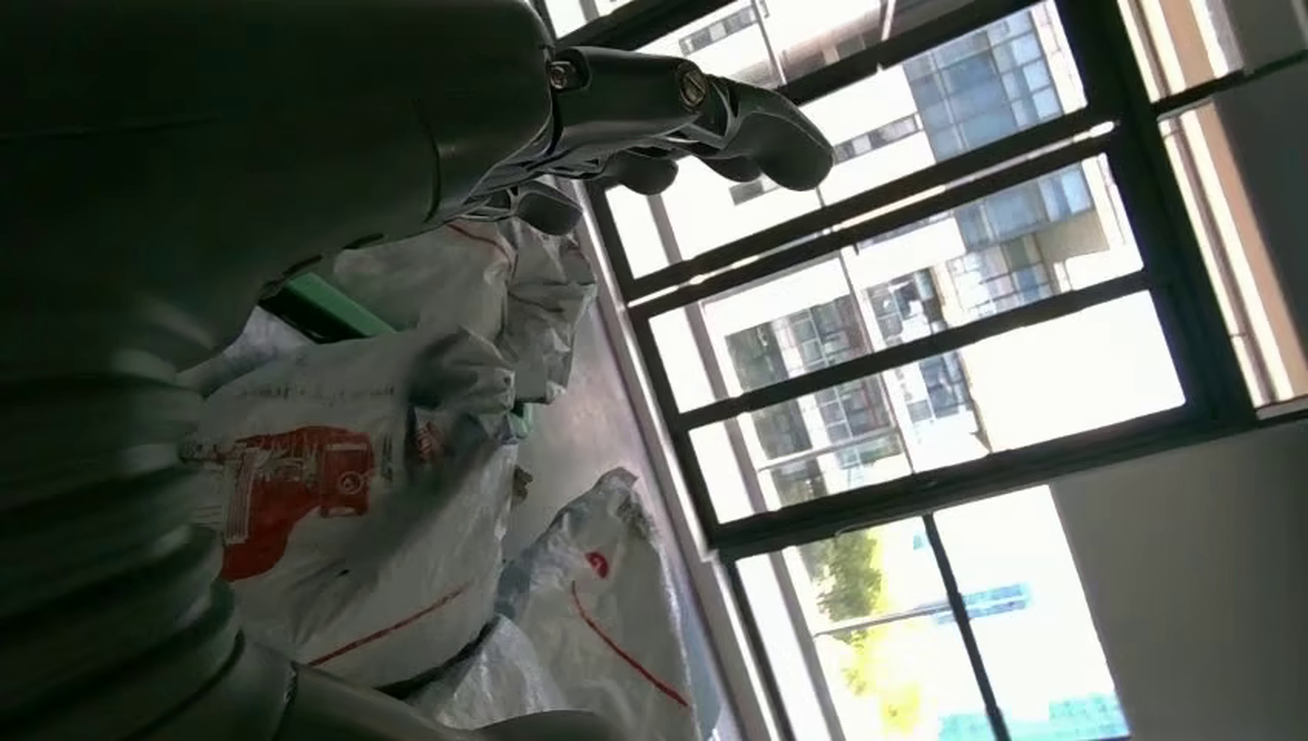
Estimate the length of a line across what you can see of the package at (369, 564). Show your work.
Real span ≈ 13.0 cm
Edge pixels: (336, 344), (388, 683)
Span in pixels = sqrt((388 - 336)^2 + (683 - 344)^2) = 343 px
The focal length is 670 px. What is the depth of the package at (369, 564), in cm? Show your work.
Depth = focal length * real span / span in pixels = 670 * 13.0 / 343 = 25.4 cm
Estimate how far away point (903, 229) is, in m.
2.210
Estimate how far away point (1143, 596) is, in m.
2.153
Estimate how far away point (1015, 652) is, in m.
2.313
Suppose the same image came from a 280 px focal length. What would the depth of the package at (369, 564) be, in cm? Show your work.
Depth = focal length * real span / span in pixels = 280 * 13.0 / 343 = 10.6 cm
